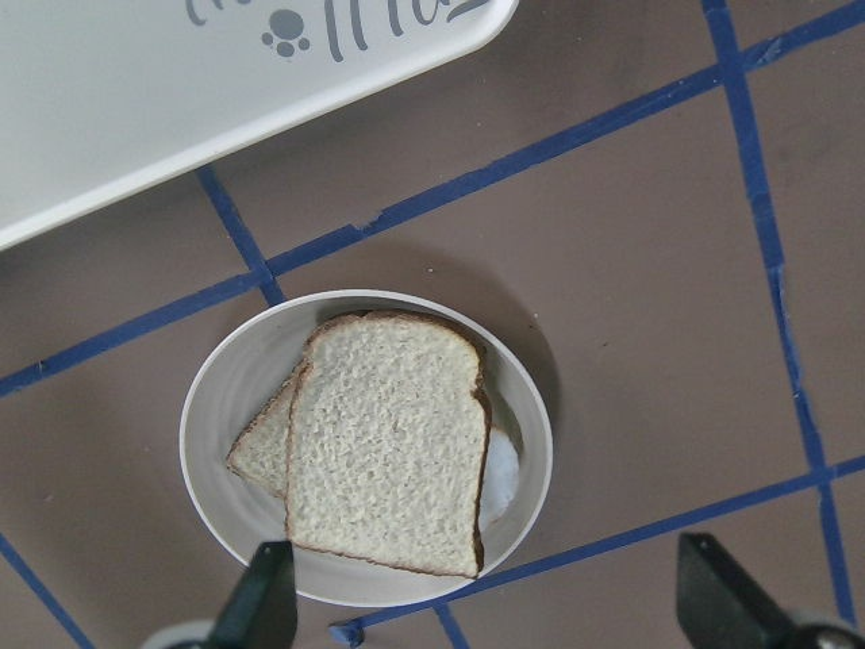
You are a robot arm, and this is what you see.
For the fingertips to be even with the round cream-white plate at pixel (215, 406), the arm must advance 7 inches.
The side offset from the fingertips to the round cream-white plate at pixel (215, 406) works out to 5 inches left.
